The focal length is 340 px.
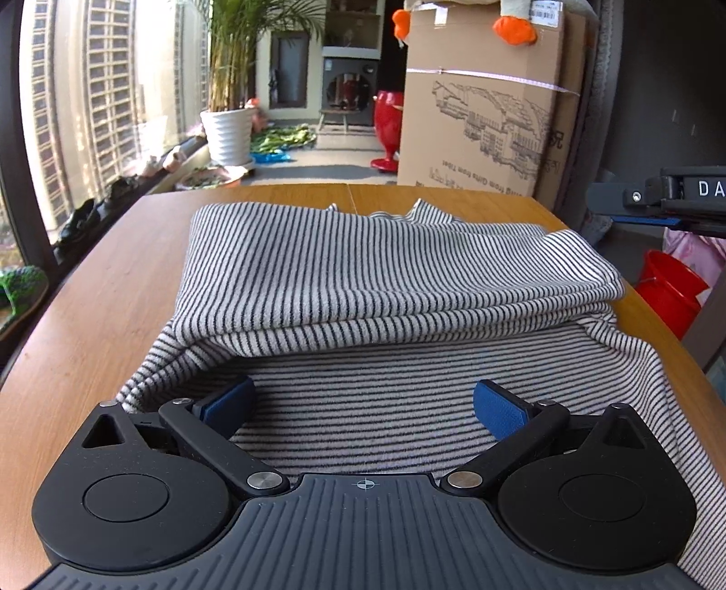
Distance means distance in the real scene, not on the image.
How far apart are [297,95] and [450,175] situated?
3301 millimetres

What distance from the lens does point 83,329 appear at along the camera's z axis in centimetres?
17.3

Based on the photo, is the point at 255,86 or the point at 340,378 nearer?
the point at 340,378

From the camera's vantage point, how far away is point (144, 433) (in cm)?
7.8

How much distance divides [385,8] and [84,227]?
385.5cm

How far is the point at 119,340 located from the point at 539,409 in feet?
0.725

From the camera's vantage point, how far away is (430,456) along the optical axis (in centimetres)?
13.0

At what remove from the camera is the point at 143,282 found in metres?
0.219

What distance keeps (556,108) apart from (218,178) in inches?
57.13

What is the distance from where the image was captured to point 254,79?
3073 millimetres

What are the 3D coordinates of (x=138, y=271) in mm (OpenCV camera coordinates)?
(-178, -23, 228)

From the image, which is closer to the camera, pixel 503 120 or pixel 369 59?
pixel 503 120

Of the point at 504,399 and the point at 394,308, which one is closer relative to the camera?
the point at 504,399

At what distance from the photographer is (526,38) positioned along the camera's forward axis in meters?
0.459

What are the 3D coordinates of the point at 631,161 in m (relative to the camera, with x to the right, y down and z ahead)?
(1.472, -0.764, 1.322)

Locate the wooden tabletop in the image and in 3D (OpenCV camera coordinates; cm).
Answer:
(105,290), at (-19.8, -0.8, 20.6)

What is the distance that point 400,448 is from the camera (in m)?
0.133

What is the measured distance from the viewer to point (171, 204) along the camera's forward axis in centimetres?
33.0
